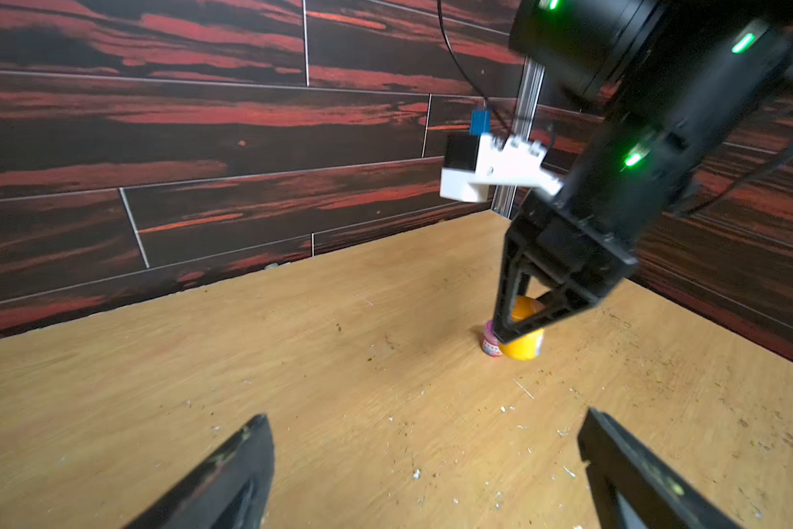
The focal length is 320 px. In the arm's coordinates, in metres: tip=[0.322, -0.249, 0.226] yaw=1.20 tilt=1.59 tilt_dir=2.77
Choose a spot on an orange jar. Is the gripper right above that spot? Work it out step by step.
Orange jar: at (524, 345)
Spot straight below the gripper: below the image
Gap right in the image ≈ 0.079 m
Gap up in the image ≈ 0.113 m
Image right, in the arm's axes = (cos(yaw), sin(yaw)) = (cos(1.20), sin(1.20)) = (0.362, 0.932)
Image up, in the arm's axes = (-sin(yaw), cos(yaw)) = (-0.932, 0.362)
Move = gap right · image right + gap up · image up = 0.079 · (0.362, 0.932) + 0.113 · (-0.932, 0.362) = (-0.077, 0.115) m
New position = tip + move = (0.322, -0.249) + (-0.077, 0.115) = (0.245, -0.134) m
Length of the move = √((-0.077)² + 0.115²) = 0.138 m
Lined up (within 0.02 m)? 0.138 ≥ 0.02, so no
